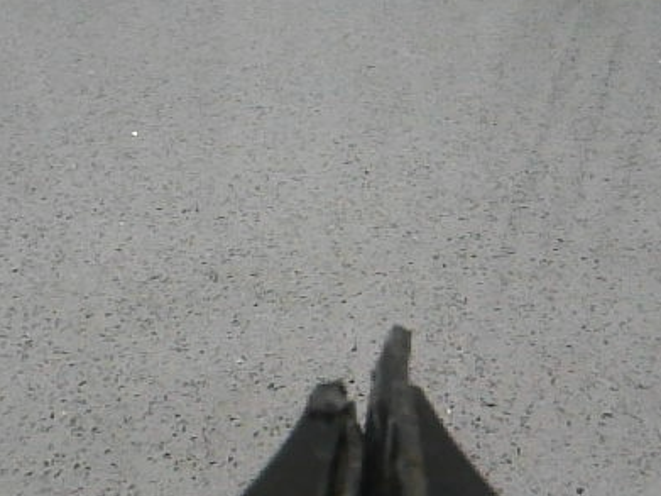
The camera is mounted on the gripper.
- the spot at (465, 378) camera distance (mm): 348
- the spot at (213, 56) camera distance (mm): 632
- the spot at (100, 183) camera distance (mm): 485
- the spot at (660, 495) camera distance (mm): 297
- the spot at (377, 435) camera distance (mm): 110
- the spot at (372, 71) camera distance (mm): 606
